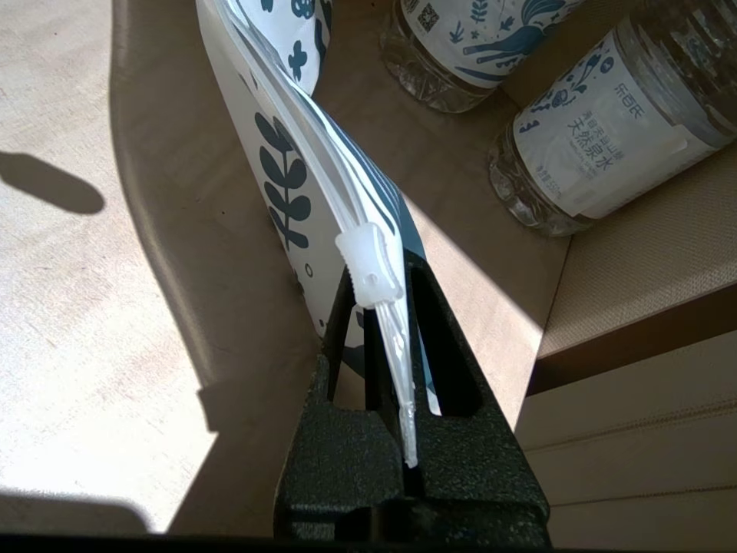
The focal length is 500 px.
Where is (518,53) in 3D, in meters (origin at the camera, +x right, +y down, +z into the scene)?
(0.069, -0.104, 0.234)

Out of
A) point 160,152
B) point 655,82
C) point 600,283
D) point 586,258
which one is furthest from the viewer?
point 586,258

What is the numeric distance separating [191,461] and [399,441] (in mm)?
70

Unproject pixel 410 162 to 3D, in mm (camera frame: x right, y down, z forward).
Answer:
(19, -54, 234)

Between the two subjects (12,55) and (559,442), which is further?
(559,442)

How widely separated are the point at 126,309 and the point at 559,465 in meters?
0.689

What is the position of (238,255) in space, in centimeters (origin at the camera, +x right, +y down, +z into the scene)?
(-4.2, -0.7, 15.9)

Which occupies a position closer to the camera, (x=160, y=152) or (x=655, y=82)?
(x=160, y=152)

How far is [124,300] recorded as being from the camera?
0.433ft

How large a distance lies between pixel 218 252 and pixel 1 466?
7.9 centimetres

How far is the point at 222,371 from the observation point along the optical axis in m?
0.139

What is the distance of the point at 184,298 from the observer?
0.142 m

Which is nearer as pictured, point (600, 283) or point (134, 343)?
point (134, 343)

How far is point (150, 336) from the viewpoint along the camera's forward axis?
132 mm

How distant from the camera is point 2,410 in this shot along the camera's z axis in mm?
106

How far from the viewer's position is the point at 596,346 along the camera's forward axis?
20.4 centimetres

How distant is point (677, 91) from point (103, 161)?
209mm

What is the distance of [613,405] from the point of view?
56.5 centimetres

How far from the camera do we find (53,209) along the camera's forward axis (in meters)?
0.131

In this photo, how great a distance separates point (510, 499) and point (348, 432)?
0.026 m

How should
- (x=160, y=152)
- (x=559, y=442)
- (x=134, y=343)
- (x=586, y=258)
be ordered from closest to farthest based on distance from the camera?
(x=134, y=343)
(x=160, y=152)
(x=586, y=258)
(x=559, y=442)

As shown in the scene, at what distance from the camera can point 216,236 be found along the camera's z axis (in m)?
0.157

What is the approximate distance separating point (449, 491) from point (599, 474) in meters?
0.691
